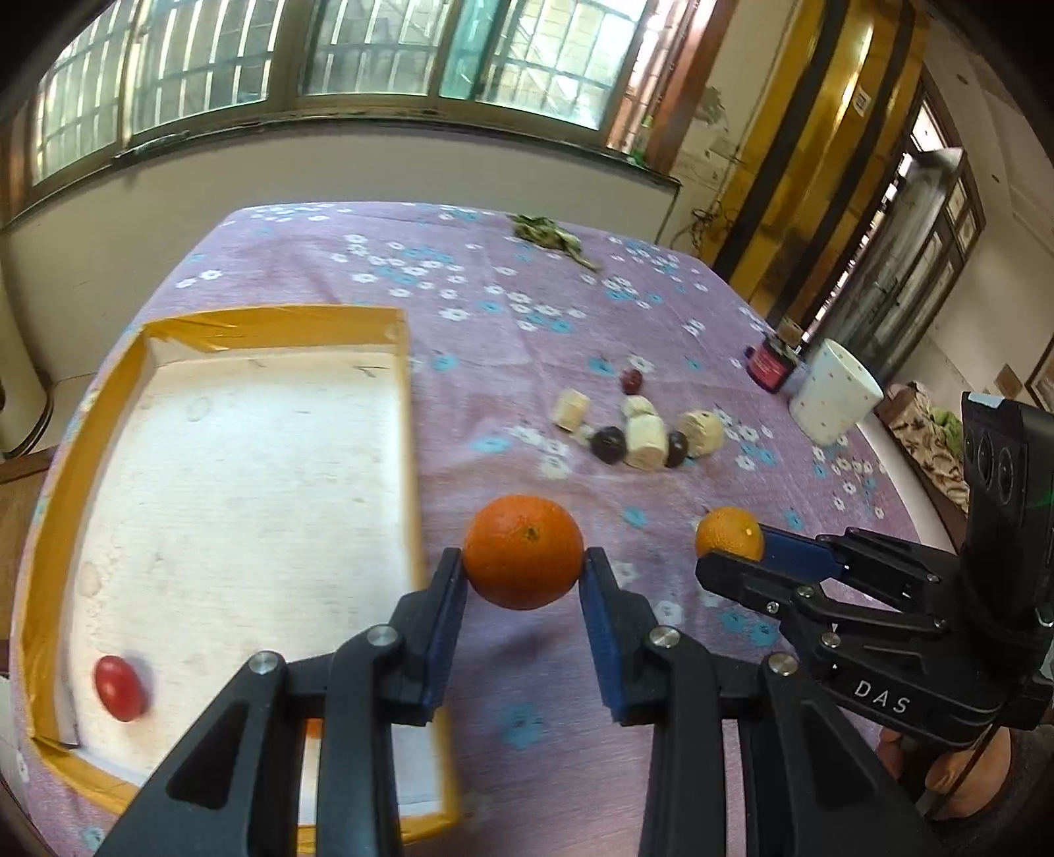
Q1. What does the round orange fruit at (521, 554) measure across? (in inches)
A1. My estimate is 1.3 inches.

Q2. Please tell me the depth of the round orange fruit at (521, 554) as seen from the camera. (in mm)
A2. I'd say 104 millimetres.

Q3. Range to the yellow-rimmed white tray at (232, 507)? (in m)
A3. The depth is 0.187 metres.

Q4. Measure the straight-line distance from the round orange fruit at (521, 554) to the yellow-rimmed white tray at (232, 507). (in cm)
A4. I'd say 18.4 centimetres.

